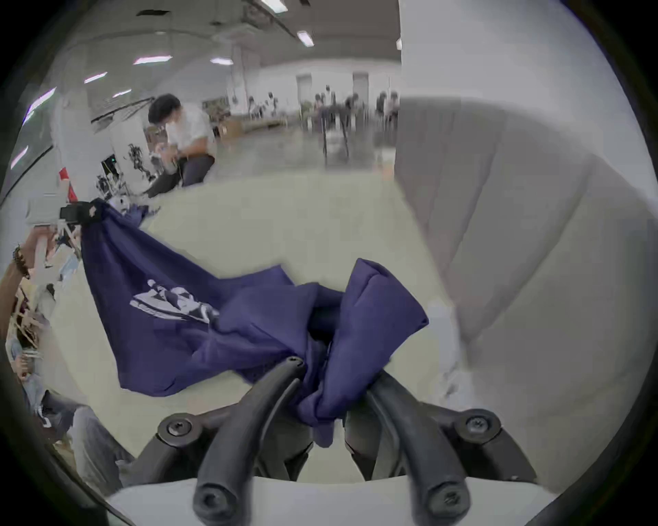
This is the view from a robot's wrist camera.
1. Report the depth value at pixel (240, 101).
508.2cm
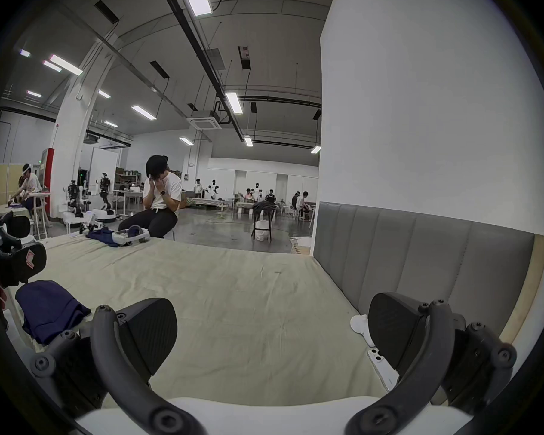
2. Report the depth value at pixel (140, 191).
449.0cm
